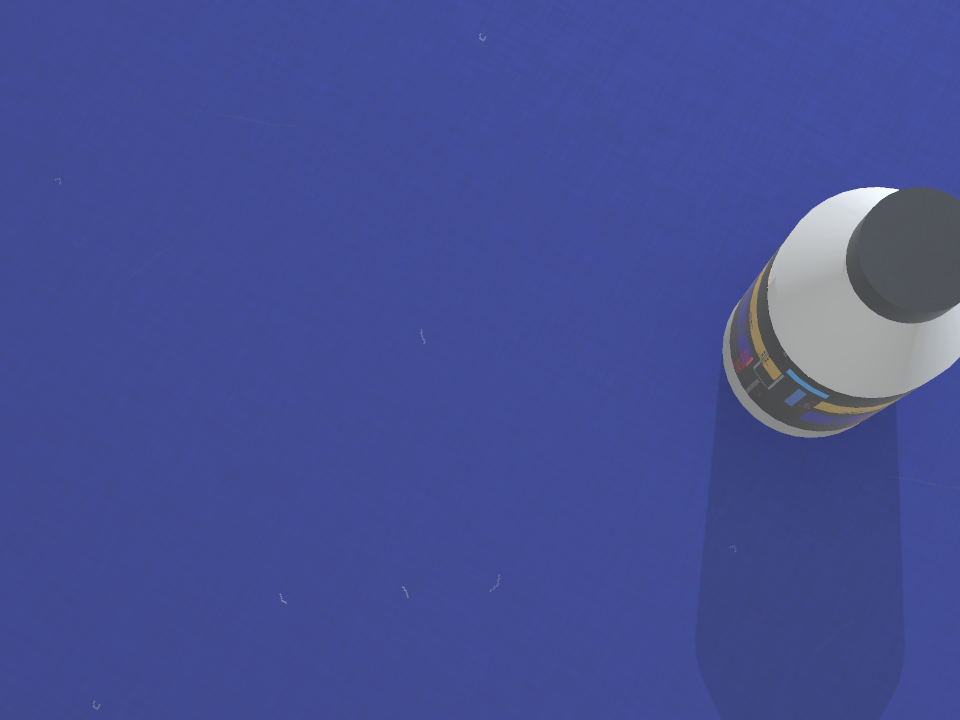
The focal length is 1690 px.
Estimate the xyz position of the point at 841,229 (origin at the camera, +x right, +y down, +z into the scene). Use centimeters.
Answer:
(8.9, -3.2, 41.6)

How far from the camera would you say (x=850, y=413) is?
0.47 meters

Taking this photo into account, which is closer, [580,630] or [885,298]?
[885,298]

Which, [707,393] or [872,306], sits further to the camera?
[707,393]

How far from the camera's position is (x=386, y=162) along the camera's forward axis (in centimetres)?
53.3

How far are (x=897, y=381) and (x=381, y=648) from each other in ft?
0.58

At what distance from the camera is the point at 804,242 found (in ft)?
1.40

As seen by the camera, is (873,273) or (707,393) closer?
(873,273)

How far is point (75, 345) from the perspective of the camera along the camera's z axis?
0.52m

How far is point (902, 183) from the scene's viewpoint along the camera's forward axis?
533 mm

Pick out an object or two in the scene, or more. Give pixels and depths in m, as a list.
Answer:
- bottle (849, 311): 0.411 m

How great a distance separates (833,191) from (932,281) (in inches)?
5.77

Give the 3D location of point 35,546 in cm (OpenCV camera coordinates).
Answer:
(-13.5, 5.6, 51.1)

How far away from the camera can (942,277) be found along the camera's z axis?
0.39m

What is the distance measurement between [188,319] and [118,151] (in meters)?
0.06

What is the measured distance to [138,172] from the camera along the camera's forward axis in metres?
0.53

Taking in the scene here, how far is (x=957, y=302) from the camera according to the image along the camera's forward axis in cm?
39.0

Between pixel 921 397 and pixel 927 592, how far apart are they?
0.06 m
